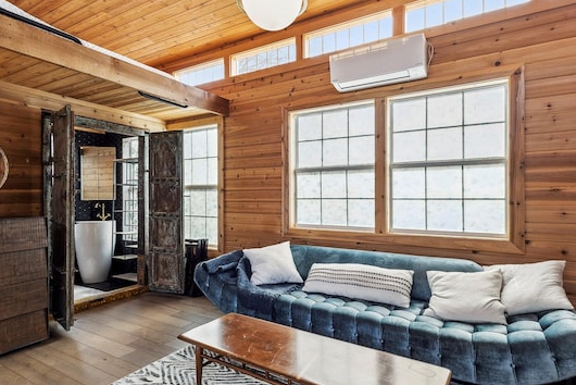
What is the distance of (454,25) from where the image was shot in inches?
116

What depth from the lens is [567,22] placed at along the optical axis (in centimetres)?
254

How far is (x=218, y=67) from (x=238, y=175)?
1.46 metres

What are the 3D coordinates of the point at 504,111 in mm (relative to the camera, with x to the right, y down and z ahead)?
(1804, -674, 2825)

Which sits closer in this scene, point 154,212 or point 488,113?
point 488,113

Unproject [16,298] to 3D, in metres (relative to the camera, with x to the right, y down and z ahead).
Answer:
(-2.18, 0.85, 2.75)

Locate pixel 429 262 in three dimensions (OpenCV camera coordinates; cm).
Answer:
(118, 58, 284)

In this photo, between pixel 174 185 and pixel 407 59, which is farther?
pixel 174 185

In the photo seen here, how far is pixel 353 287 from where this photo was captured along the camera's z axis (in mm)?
2785

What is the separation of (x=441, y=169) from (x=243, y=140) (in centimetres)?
224

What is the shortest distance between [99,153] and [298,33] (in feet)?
12.2

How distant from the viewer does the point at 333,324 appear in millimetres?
2448

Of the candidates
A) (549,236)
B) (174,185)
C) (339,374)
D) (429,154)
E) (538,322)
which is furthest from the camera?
(174,185)

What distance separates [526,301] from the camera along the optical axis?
2.24 meters

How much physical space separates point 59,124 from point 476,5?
3916 millimetres

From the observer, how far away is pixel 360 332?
235cm

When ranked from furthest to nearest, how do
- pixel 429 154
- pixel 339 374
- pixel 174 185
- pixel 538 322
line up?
1. pixel 174 185
2. pixel 429 154
3. pixel 538 322
4. pixel 339 374

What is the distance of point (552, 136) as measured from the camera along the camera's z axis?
2.58 m

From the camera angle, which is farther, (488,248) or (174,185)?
(174,185)

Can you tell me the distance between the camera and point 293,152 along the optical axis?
388cm

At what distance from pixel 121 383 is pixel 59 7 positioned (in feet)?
11.2

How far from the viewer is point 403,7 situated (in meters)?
3.21

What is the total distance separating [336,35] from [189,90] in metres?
1.69
